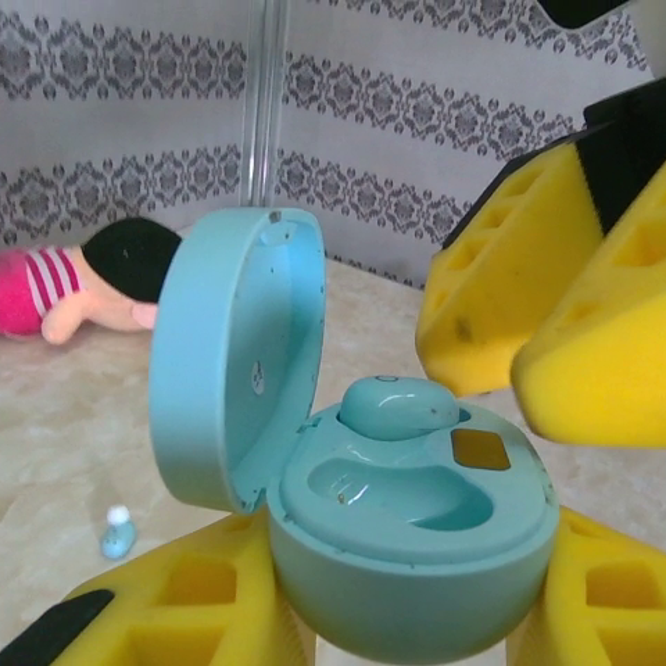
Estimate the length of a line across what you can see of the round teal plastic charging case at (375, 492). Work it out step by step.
Real span ≈ 5.7 cm
Endpoints: (167, 277), (510, 631)
Span in the image = sqrt((510 - 167)^2 + (631 - 277)^2) = 493 px
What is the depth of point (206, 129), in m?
0.723
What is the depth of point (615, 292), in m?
0.079
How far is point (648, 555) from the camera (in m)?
0.069
